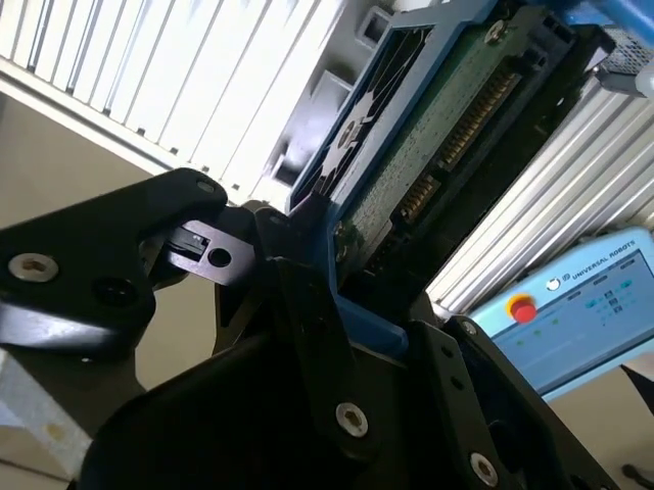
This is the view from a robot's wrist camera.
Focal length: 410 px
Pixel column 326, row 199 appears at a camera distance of 15 cm.
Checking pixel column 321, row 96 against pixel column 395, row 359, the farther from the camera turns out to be pixel column 321, row 96.
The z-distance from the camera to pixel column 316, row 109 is 43 cm.
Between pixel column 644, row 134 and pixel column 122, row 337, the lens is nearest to pixel column 122, row 337.
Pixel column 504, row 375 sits 10 cm from the camera.
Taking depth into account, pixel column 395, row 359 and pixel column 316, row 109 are 37 cm apart.
